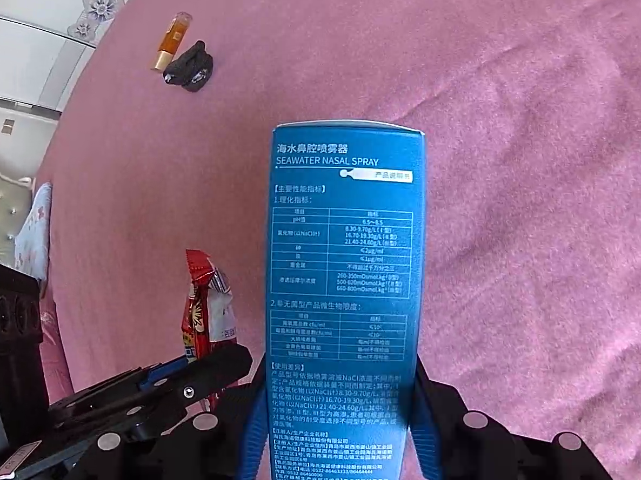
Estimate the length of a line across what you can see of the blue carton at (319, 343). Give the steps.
Actual size ≈ 4.6 cm
Opposite edges: (266, 342), (416, 347)
Apparent size = √((416 − 266)² + (347 − 342)²) = 150 px
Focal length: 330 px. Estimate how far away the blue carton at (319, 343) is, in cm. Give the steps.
Depth = focal length × actual size / apparent size = 330 × 4.6 / 150 = 10.1 cm
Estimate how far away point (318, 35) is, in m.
0.262
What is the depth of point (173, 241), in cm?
36.4
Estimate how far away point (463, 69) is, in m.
0.192
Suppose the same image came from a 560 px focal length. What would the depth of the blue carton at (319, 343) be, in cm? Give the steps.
Depth = focal length × actual size / apparent size = 560 × 4.6 / 150 = 17.2 cm
